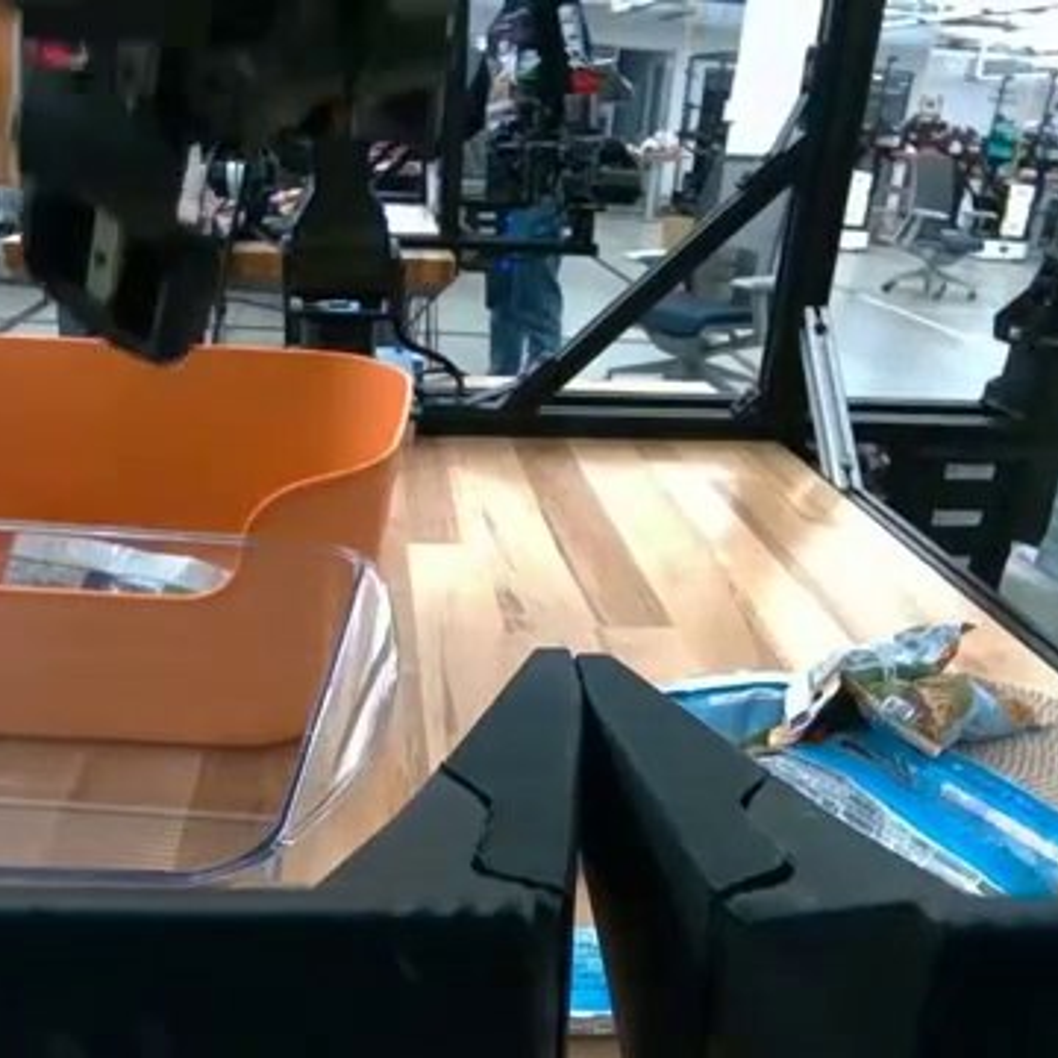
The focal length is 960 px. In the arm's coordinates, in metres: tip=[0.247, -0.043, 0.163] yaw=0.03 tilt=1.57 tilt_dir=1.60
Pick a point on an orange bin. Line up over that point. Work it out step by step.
Orange bin: at (236, 445)
Going straight down, the gripper lands: below the picture
Gap right in the picture: about -0.151 m
Gap up in the picture: about 0.399 m
Picture right, in the arm's axes = (cos(yaw), sin(yaw)) = (cos(0.03), sin(0.03)) = (1.000, 0.030)
Picture up, in the arm's axes = (-sin(yaw), cos(yaw)) = (-0.030, 1.000)
Move = gap right * picture right + gap up * picture up = -0.151 * (1.000, 0.030) + 0.399 * (-0.030, 1.000) = (-0.163, 0.394) m
Target = tip + move = (0.247, -0.043) + (-0.163, 0.394) = (0.084, 0.351) m
Distance to move = sqrt((-0.163)^2 + 0.394^2) = 0.426 m
Lined up before the move (within 0.02 m)? 0.426 >= 0.02, so no
